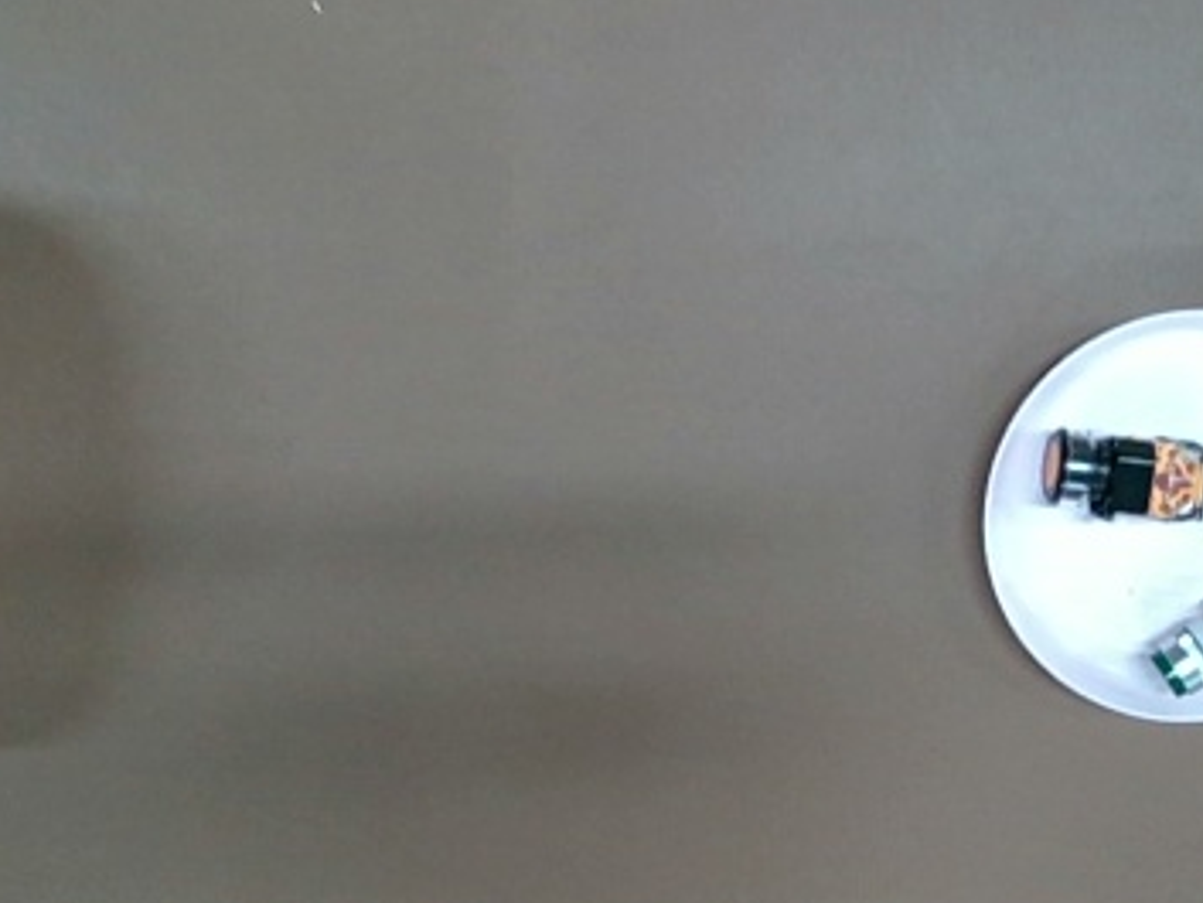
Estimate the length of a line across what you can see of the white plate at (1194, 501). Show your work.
Actual size ≈ 18.3 cm
Edges: (1194, 311), (1194, 720)
Apparent size = 720 − 311 = 409 px
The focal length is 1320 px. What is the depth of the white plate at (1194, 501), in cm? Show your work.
Distance from the camera = focal length × actual size ÷ apparent size = 1320 × 18.3 ÷ 409 = 59.1 cm
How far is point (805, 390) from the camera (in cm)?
59.6
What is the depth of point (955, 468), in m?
0.600
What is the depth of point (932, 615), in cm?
61.1
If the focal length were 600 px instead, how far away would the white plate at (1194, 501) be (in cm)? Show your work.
Distance from the camera = focal length × actual size ÷ apparent size = 600 × 18.3 ÷ 409 = 26.8 cm
